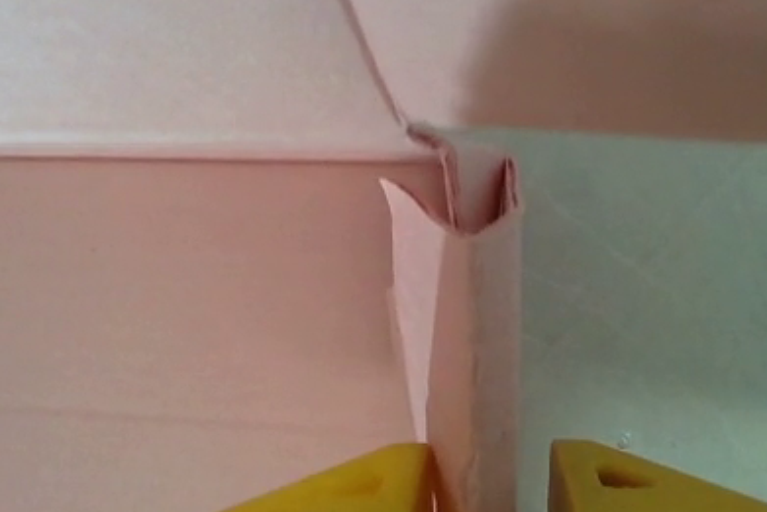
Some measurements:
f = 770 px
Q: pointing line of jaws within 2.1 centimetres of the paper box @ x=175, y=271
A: no
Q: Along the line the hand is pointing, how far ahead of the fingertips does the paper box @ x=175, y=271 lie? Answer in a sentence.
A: To be level with the paper box @ x=175, y=271, the gripper must still advance 0.034 metres.
